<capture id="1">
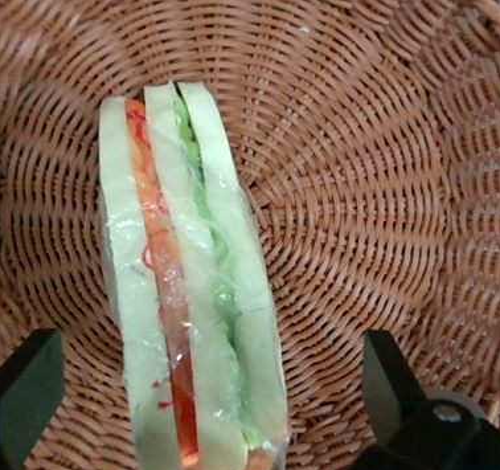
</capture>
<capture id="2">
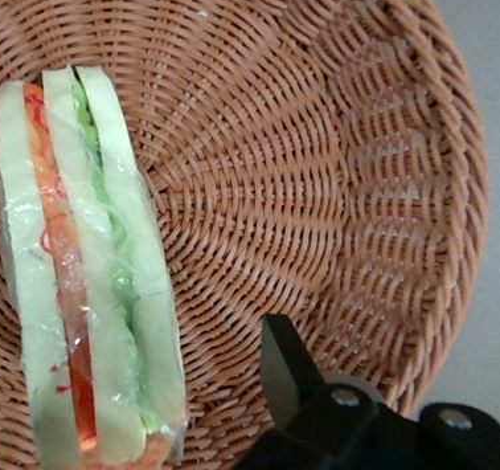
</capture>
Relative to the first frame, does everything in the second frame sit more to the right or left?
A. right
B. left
B

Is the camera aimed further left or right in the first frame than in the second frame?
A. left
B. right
A

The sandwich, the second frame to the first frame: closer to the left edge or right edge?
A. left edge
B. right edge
B

